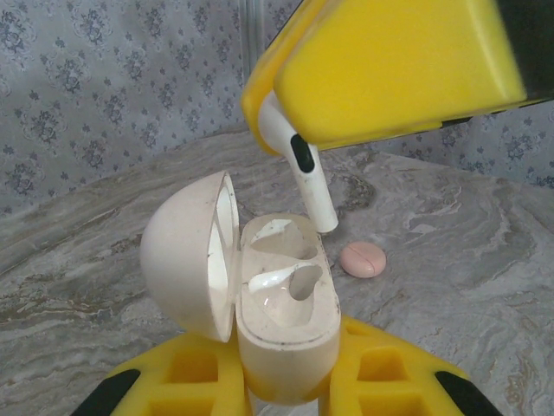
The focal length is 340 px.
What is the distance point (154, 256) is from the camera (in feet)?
0.197

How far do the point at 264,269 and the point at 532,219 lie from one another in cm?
52.3

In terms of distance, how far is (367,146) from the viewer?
723mm

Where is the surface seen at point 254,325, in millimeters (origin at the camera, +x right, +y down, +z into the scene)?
(-5, 21, 61)

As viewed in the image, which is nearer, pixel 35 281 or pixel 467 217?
pixel 35 281

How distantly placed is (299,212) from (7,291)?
0.349m

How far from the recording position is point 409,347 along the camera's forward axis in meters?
0.069

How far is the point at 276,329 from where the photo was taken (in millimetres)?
60

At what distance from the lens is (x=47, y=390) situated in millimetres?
264

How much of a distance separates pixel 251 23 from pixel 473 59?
0.841 metres

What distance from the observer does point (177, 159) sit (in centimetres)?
64.6

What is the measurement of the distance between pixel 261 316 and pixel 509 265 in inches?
16.48

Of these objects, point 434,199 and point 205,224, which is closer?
point 205,224

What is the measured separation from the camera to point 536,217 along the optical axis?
0.467 m

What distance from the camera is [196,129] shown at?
2.513ft

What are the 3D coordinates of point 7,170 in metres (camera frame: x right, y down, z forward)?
(-0.398, -0.055, 0.487)

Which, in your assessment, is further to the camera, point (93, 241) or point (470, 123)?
point (470, 123)

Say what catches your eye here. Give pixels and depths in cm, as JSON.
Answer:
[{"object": "small pink round disc", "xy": [362, 259], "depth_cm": 36.6}, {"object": "white earbud", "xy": [309, 178], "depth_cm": 7.8}, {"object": "cream charging case", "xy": [286, 334], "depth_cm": 5.9}, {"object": "marble table", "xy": [467, 251], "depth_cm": 40.6}]
